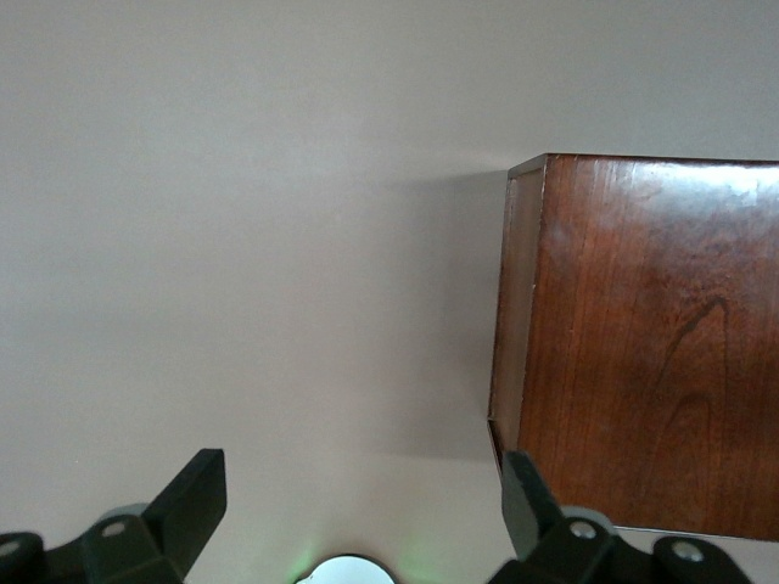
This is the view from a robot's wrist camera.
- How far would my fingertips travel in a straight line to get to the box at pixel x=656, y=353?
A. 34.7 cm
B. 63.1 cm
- A
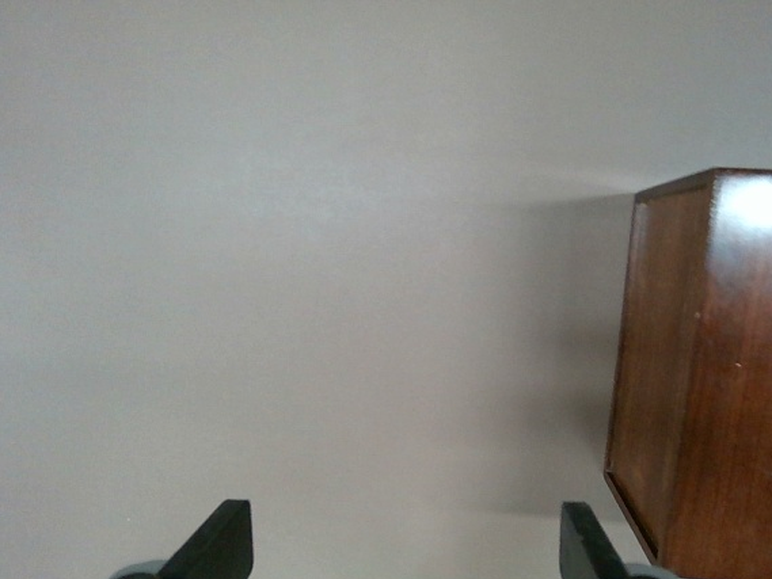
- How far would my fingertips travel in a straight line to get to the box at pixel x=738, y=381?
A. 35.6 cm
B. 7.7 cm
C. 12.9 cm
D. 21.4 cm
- A
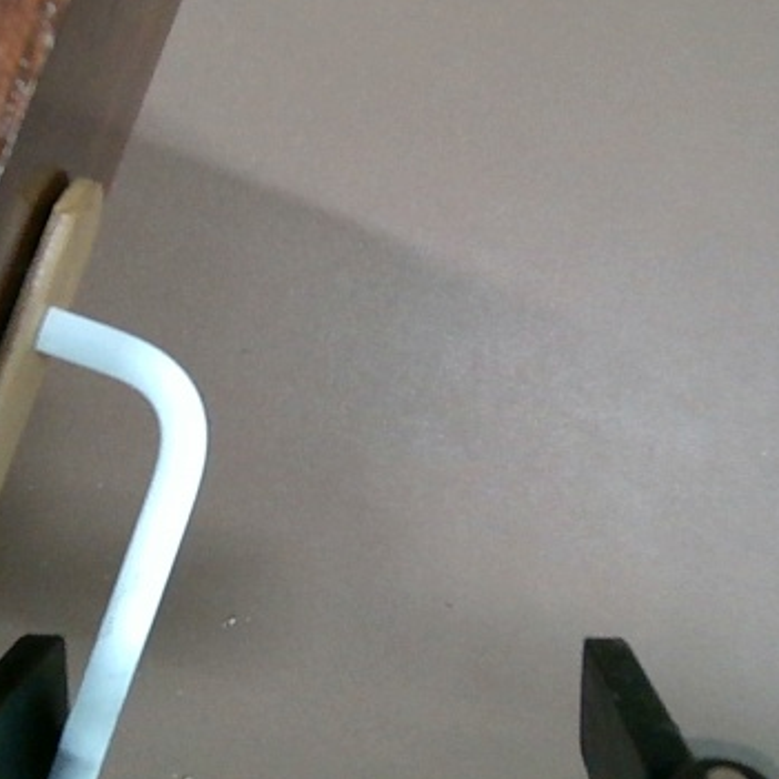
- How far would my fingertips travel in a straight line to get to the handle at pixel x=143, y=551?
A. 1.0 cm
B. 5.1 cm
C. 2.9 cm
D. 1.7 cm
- B
